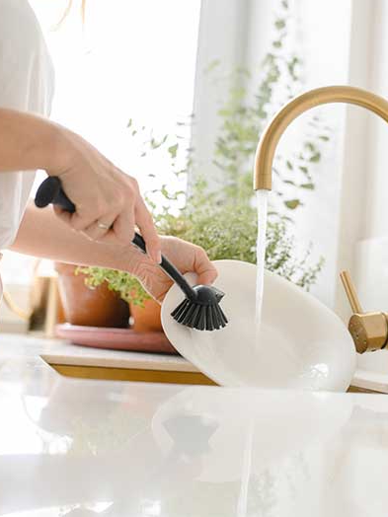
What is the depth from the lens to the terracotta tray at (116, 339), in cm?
124.6
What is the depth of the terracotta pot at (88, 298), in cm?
143.1
